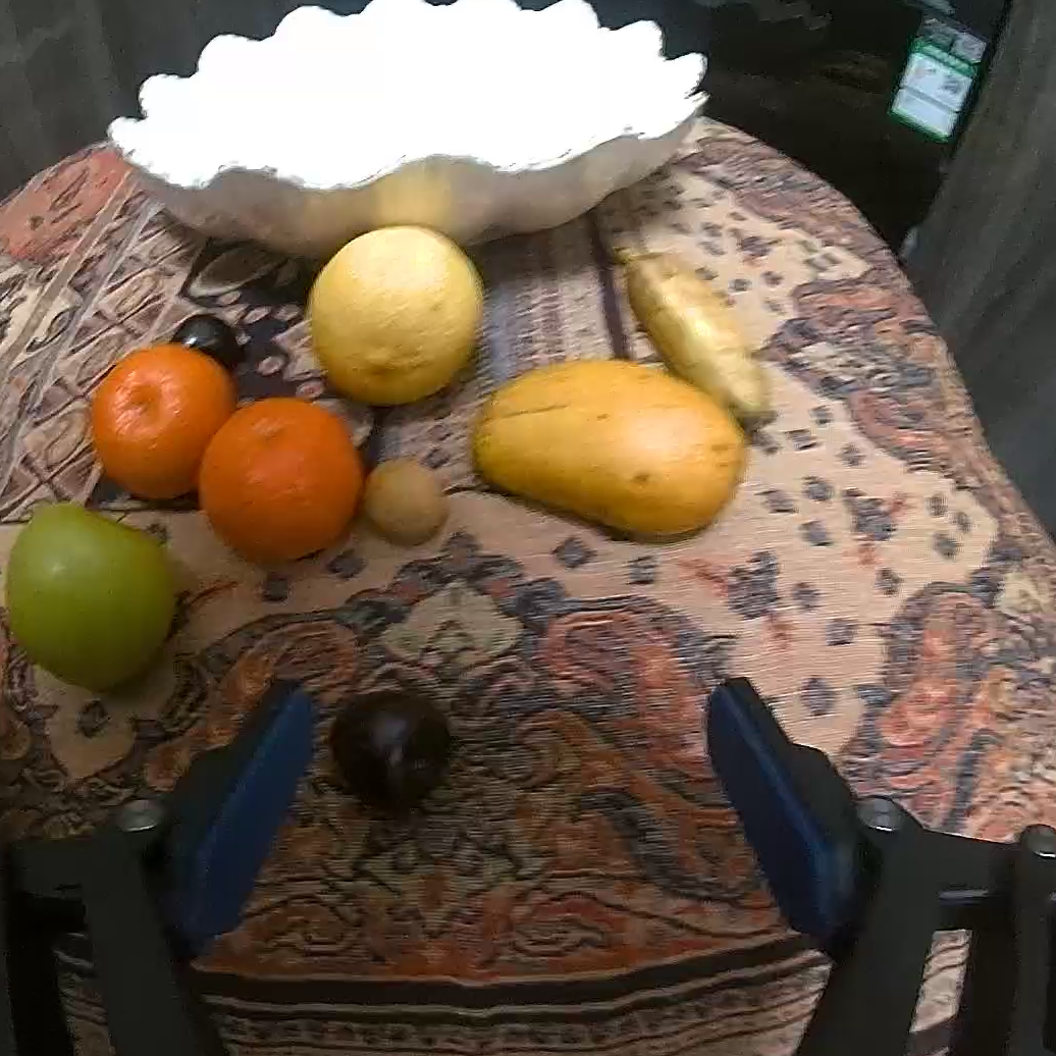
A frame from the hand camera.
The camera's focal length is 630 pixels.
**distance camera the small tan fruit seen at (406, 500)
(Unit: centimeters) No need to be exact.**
It's 17 centimeters away.

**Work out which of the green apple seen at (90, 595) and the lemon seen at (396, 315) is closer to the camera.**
That would be the green apple.

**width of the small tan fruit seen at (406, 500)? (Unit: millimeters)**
Roughly 24 millimeters.

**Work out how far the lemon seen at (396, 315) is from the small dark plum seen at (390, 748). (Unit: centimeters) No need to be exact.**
approx 11 centimeters

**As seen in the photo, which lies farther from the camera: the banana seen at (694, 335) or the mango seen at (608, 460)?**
The farther one is the banana.

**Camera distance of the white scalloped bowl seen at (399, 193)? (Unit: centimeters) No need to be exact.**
The camera is 18 centimeters from the white scalloped bowl seen at (399, 193).

